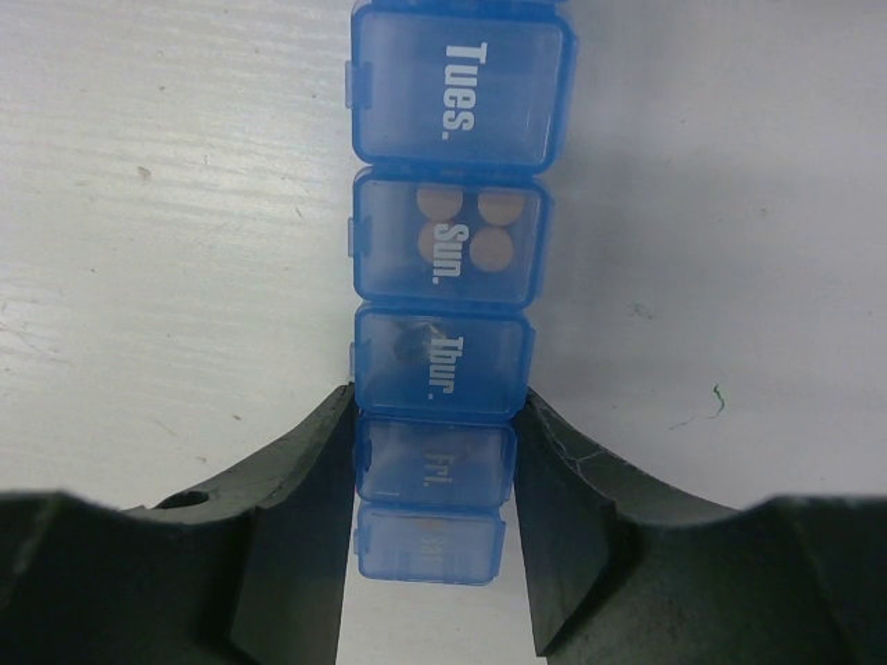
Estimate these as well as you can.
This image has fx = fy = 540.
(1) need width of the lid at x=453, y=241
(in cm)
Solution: 2.6
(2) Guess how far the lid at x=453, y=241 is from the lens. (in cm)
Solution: 10.7
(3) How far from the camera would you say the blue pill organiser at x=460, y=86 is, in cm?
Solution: 9.5
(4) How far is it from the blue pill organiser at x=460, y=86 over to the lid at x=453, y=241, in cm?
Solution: 2.8
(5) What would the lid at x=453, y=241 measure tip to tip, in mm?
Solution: 39
